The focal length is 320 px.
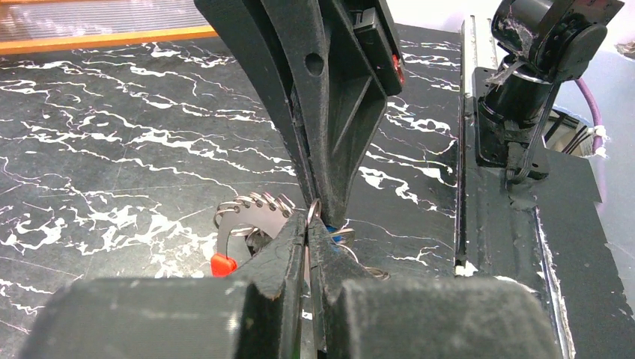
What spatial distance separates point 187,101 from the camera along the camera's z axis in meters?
0.384

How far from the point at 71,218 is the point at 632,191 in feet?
1.715

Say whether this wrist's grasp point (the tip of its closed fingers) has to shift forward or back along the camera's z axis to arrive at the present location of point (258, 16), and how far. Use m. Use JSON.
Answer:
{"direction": "back", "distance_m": 0.022}

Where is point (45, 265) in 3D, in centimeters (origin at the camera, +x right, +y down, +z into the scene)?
(-20.1, 6.3, 24.1)

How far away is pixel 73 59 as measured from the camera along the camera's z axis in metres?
0.437

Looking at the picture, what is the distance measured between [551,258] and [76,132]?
1.534 ft

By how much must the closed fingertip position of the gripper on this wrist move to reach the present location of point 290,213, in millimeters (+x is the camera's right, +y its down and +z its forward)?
(-8, -2, 13)

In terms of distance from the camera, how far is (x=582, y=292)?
0.799 feet

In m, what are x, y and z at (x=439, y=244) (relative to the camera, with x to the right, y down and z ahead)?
(0.106, 0.051, 0.269)

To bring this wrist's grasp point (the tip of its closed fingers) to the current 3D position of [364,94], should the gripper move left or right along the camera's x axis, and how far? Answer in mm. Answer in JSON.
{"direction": "right", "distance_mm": 31}

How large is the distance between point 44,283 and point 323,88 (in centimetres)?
24.9

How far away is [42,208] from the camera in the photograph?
0.903 feet

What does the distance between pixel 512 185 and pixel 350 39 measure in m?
0.262

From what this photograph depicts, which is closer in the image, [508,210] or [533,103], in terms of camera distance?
[508,210]

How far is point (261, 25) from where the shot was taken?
0.425ft

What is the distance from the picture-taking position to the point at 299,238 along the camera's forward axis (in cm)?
11.2

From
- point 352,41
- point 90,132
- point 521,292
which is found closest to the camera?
point 521,292

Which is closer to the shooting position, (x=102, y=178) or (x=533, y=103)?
(x=102, y=178)

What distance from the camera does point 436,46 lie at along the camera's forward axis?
508 mm

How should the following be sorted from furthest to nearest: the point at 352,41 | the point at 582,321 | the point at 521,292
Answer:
the point at 582,321, the point at 352,41, the point at 521,292

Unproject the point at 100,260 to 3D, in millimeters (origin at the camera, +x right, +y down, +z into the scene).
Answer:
(-162, 60, 246)

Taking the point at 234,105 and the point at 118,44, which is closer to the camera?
the point at 234,105

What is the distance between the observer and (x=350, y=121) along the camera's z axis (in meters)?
0.161

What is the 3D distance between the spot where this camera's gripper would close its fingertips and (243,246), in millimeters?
126

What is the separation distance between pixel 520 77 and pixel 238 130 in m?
0.300

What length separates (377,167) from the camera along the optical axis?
0.324 meters

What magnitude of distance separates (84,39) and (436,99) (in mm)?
471
